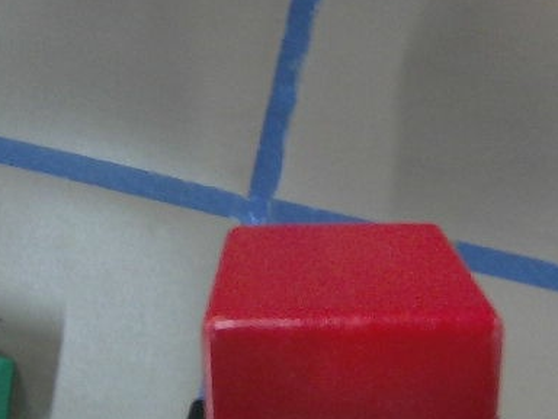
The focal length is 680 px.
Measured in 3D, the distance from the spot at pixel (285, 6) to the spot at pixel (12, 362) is 17 centimetres.
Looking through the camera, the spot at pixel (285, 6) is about 23 centimetres away.
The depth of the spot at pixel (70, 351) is 27 centimetres.
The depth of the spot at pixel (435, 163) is 24 centimetres.
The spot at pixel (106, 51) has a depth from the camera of 24 centimetres.
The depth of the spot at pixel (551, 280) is 25 centimetres.
